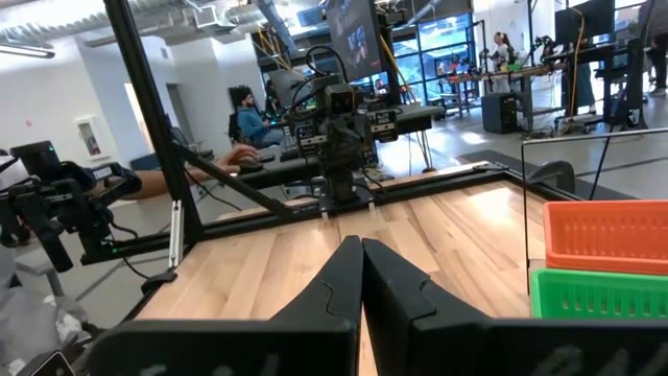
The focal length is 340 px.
1. Tell me the distance from the viewpoint to the surface at 95,70.
(A) 8.67 meters
(B) 1.42 meters
(C) 2.59 meters
(D) 4.74 meters
(D) 4.74 meters
2. What's the camera depth reading for the person seen at 247,113?
(A) 2.94 meters
(B) 4.53 meters
(B) 4.53 meters
3. Depth to the surface at 645,55, please.
(A) 3.50 meters
(B) 5.85 meters
(C) 1.26 meters
(D) 2.10 meters
(A) 3.50 meters
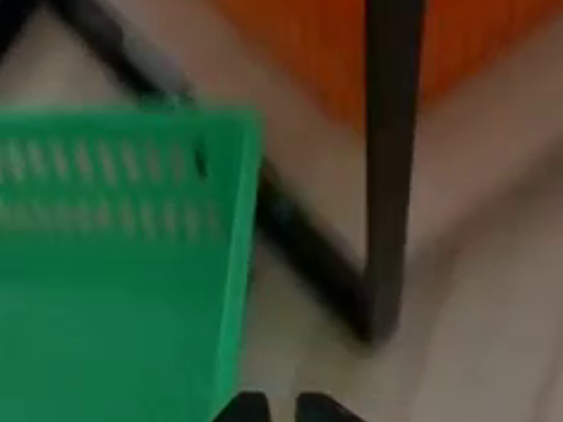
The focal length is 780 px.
4. Tell me the distance from the viewpoint to the black post seen at 391,101.
(A) 0.26 meters
(B) 0.06 meters
(C) 0.13 meters
(C) 0.13 meters
5. What's the camera depth reading for the surface at 542,56?
(A) 0.22 meters
(B) 0.41 meters
(C) 0.78 meters
(A) 0.22 meters
6. Depth to the surface at 178,411, please.
(A) 0.39 meters
(B) 0.12 meters
(C) 0.70 meters
(D) 0.22 meters
(D) 0.22 meters
